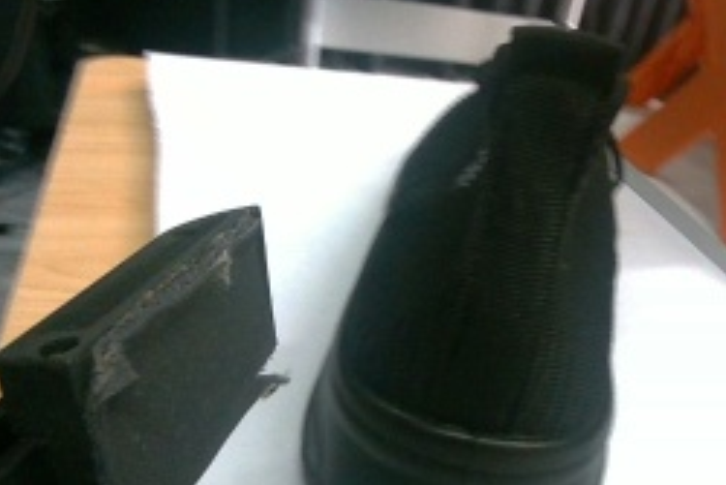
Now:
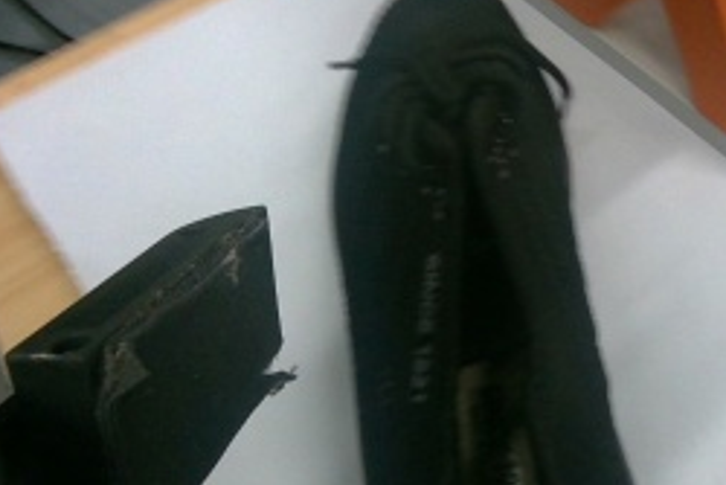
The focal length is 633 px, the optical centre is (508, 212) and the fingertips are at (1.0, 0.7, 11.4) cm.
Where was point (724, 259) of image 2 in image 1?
[721, 337]
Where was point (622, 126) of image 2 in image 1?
[654, 238]
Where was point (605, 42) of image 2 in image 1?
[656, 186]
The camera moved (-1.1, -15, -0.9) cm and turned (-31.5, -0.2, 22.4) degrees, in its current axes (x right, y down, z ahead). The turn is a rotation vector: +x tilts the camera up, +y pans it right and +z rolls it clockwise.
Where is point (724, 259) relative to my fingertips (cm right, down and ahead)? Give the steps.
Same point in image 1: (721, 337)
Lens distortion: small
With the camera's turn undone = (721, 337) rotated by (31.5, 0.2, -22.4) degrees = (703, -117)
Parallax in y = -117 - 259 = -376 px
Pixels from centre = -117 - 212 = -329 px
Depth = (focal length * move down - pixels from centre * move ahead) / parallax = (633 * (-15) - (-329) * (-0.9)) / (-376) = (-9495 - 296.1) / (-376) = -9791.1 / (-376) = 26.0 cm
Right of the camera = (x - centre x) * depth / focal length = (724 - 508) * 26.0 / 633 = 8.9 cm
Down from the camera = (y - centre y) * depth / focal length = (259 - 212) * 26.0 / 633 = 1.9 cm
Offset = (right, down, depth) - fingertips = (8.9, 1.9, 26.0) - (1.0, 0.7, 11.4) = (7.9, 1.2, 14.6) cm
If I closed now, would that point be between the fingertips? no
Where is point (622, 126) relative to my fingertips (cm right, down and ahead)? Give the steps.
Same point in image 1: (654, 238)
Lens distortion: small
With the camera's turn undone = (654, 238) rotated by (31.5, 0.2, -22.4) degrees = (604, -205)
Parallax in y = -205 - 126 = -331 px
Pixels from centre = -205 - 212 = -417 px
Depth = (focal length * move down - pixels from centre * move ahead) / parallax = (633 * (-15) - (-417) * (-0.9)) / (-331) = (-9495 - 375.3) / (-331) = -9870.3 / (-331) = 29.8 cm
Right of the camera = (x - centre x) * depth / focal length = (622 - 508) * 29.8 / 633 = 5.4 cm
Down from the camera = (y - centre y) * depth / focal length = (126 - 212) * 29.8 / 633 = -4.0 cm
Offset = (right, down, depth) - fingertips = (5.4, -4.0, 29.8) - (1.0, 0.7, 11.4) = (4.4, -4.7, 18.4) cm
If I closed now, would that point be between the fingertips? no
